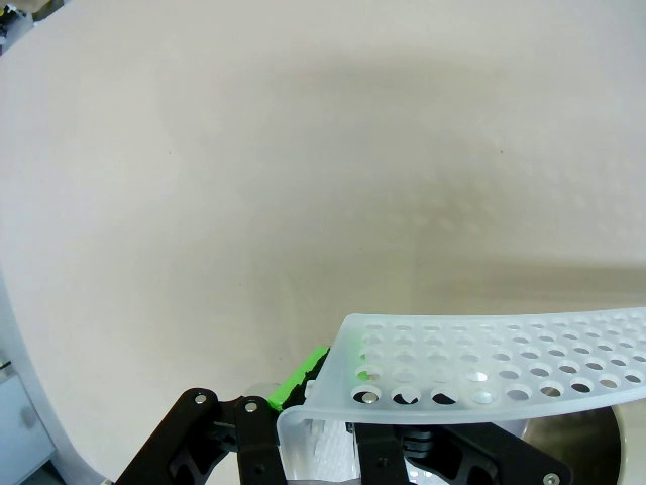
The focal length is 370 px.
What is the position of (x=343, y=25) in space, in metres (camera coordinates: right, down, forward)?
(0.010, -0.104, 0.151)

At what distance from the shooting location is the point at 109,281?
0.251m

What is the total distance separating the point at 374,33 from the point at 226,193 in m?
0.114

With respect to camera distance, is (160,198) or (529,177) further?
(160,198)

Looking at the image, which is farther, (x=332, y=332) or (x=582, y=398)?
(x=332, y=332)

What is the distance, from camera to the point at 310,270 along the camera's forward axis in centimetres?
19.3

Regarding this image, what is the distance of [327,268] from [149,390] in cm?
20.6

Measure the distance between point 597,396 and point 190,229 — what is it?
0.702 feet

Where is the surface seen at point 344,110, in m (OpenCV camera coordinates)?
(0.010, -0.064, 0.163)

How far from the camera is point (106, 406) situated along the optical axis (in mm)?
314

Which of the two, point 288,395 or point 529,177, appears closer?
point 288,395

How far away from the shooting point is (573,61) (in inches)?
4.83

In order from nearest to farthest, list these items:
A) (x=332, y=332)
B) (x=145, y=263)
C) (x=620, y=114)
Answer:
(x=620, y=114)
(x=332, y=332)
(x=145, y=263)

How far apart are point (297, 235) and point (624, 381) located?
6.35 inches

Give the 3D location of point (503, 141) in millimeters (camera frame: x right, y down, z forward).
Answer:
(81, -47, 146)

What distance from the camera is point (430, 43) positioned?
0.142 metres

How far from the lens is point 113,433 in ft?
1.084

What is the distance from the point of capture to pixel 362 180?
0.562ft

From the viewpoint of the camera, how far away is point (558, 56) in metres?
0.125

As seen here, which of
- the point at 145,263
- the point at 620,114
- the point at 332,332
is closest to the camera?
the point at 620,114

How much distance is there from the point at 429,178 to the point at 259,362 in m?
0.151

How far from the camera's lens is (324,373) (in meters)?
0.110

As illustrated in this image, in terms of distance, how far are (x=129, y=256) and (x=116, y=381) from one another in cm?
14.3
